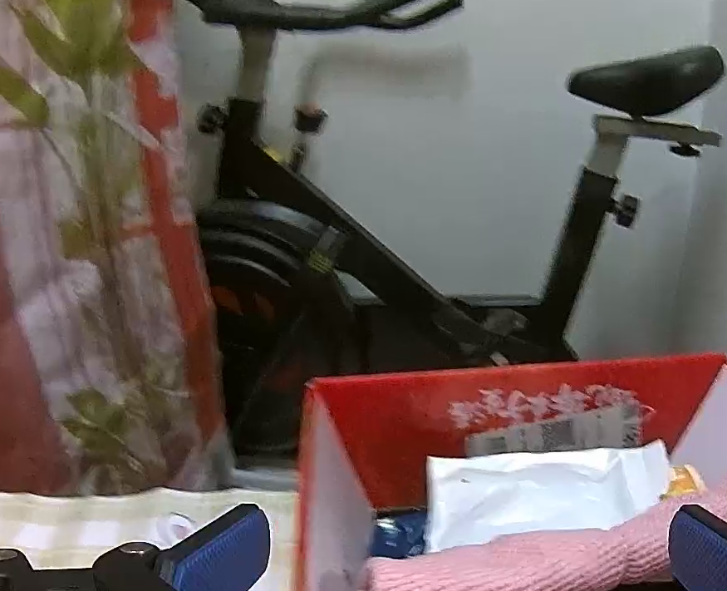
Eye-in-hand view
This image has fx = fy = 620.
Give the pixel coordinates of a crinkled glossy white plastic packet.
(545, 495)
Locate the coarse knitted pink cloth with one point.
(561, 563)
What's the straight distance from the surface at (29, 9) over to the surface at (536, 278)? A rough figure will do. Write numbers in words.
one hundred eight centimetres
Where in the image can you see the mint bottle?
mint bottle not visible
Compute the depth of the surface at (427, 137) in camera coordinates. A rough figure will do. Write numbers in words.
one hundred twenty-three centimetres
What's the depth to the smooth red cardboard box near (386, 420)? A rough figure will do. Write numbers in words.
forty-two centimetres
